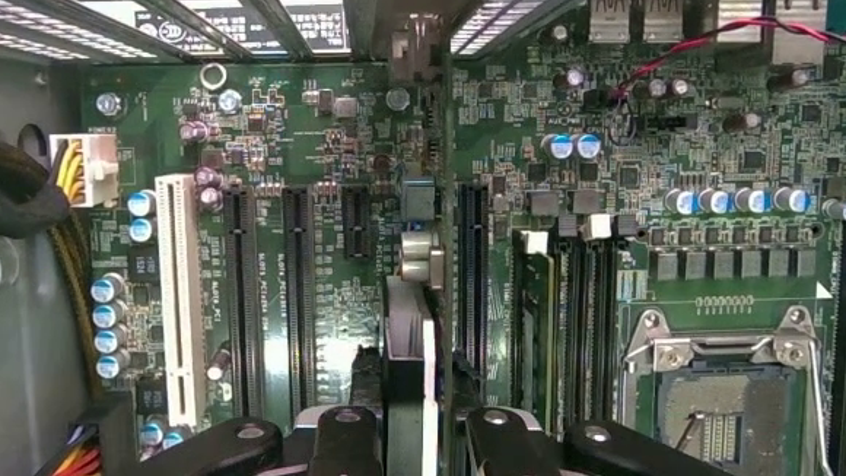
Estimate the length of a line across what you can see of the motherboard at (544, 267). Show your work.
Real span ≈ 27.4 cm
Endpoints: (93, 250), (838, 279)
Span in pixels = √((838 − 93)² + (279 − 250)²) = 746 px
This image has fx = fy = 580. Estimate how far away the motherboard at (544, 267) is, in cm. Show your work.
Depth = focal length × real span / span in pixels = 580 × 27.4 / 746 = 21.3 cm
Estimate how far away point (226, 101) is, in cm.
19.9
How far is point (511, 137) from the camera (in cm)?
20.4
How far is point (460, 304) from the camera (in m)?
0.207
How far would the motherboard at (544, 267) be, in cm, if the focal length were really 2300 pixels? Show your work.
Depth = focal length × real span / span in pixels = 2300 × 27.4 / 746 = 84.5 cm
